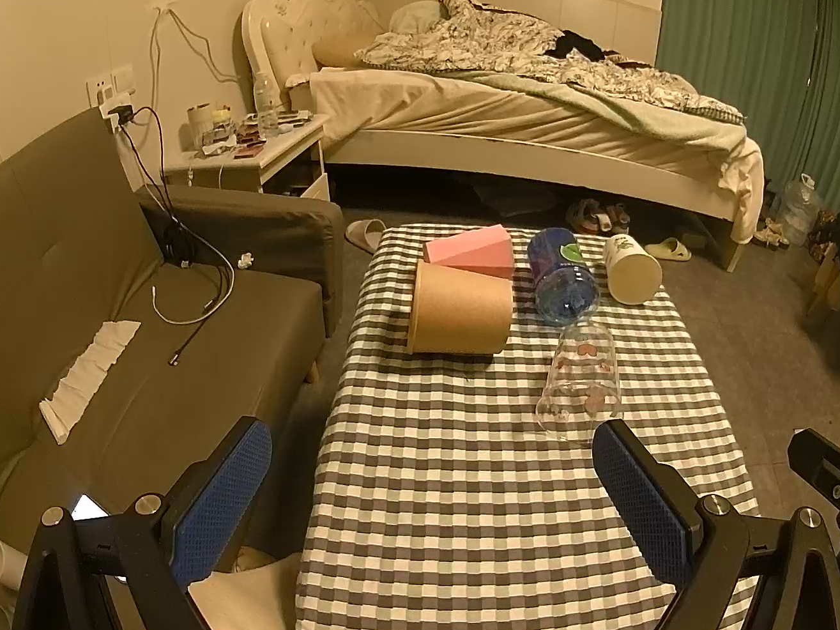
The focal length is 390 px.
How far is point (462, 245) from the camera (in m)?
0.438
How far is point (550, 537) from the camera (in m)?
0.252
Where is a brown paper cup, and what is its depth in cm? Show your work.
Location: (461, 312)
Endpoints: (411, 306), (510, 319)
Apparent span = sqrt((510 - 411)^2 + (319 - 306)^2) = 100 px
True span ≈ 8.8 cm
Depth = focal length * true span / apparent span = 390 * 8.8 / 100 = 34.3 cm
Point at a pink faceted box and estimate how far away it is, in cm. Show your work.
Location: (485, 248)
Endpoints: (437, 238), (512, 253)
Apparent span = sqrt((512 - 437)^2 + (253 - 238)^2) = 76 px
True span ≈ 8.7 cm
Depth = focal length * true span / apparent span = 390 * 8.7 / 76 = 44.6 cm
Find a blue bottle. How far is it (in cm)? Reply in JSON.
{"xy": [564, 283], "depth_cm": 39.1}
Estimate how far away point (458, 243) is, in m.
0.441
